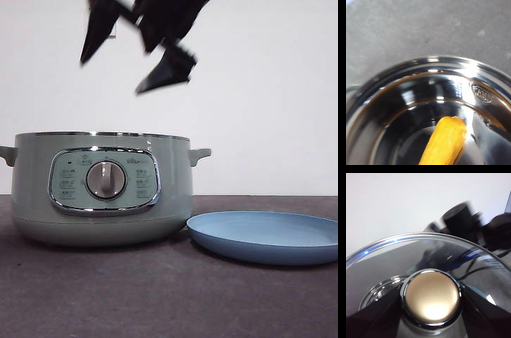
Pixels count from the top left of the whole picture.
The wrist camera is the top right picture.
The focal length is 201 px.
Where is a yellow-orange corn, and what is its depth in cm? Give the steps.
Position in the image: (444, 150)
Endpoints: (426, 145), (455, 160)
Apparent span = √((455 - 426)² + (160 - 145)²) = 33 px
Physical span ≈ 3.9 cm
Depth = focal length · physical span / apparent span = 201 · 3.9 / 33 = 23.8 cm
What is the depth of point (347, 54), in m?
0.514
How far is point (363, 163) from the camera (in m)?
0.267
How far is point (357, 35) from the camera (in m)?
0.547
